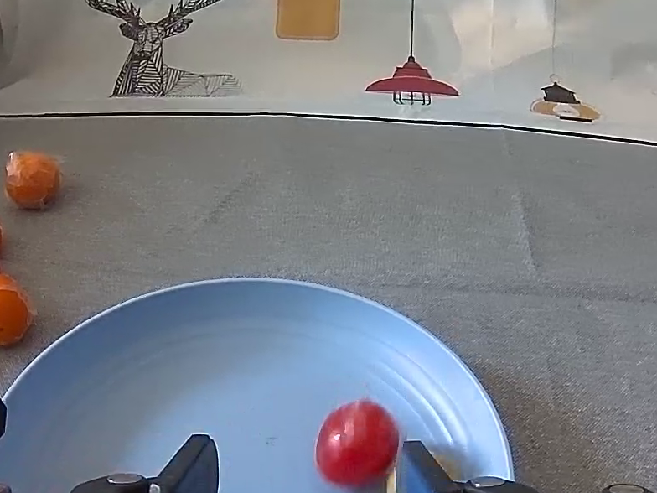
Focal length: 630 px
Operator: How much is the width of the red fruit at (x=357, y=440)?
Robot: Side to side, the width of the red fruit at (x=357, y=440) is about 3.1 cm.
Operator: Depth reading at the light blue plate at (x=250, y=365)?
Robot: The light blue plate at (x=250, y=365) is at a depth of 27.6 cm.
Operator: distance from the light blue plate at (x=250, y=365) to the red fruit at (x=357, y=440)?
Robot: In the real scene, the light blue plate at (x=250, y=365) and the red fruit at (x=357, y=440) are separated by 7.5 cm, point to point.
